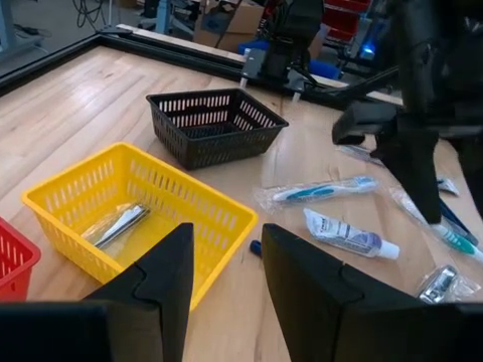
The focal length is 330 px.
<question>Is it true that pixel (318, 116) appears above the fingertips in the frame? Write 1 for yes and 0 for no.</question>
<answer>1.</answer>
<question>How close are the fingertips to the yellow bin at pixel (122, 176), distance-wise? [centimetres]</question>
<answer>23.2 centimetres.</answer>
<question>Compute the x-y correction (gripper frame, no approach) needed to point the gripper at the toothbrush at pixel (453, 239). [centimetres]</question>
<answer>28.3 centimetres to the right / 13.3 centimetres down.</answer>
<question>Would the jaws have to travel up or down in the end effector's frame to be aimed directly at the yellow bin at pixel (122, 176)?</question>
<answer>Down.</answer>
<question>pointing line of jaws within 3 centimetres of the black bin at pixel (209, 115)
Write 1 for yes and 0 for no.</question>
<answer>1</answer>
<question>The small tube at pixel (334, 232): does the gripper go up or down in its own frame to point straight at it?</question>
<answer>Down.</answer>
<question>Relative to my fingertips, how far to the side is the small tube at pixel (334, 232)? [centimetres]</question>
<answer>12.9 centimetres to the right.</answer>
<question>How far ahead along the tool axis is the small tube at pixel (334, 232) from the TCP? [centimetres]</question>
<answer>20.4 centimetres.</answer>
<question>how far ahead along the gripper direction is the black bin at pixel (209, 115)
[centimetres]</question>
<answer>38.3 centimetres.</answer>
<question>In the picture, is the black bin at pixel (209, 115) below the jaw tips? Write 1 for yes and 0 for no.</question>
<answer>0.</answer>
